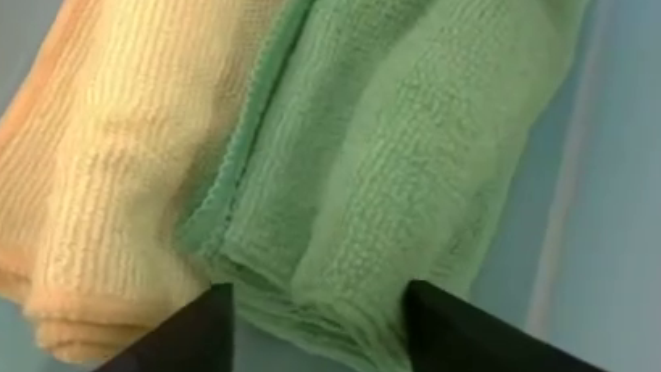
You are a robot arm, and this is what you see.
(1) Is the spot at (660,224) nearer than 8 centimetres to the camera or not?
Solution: No.
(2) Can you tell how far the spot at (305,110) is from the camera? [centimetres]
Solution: Approx. 11.0 centimetres.
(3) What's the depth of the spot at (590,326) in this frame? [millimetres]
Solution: Approx. 138 millimetres.
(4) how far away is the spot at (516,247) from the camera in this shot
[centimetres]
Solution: Approx. 14.3 centimetres.
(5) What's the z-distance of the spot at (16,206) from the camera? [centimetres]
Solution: Approx. 11.4 centimetres.
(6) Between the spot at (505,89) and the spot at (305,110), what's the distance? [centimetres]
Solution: Approx. 4.2 centimetres.
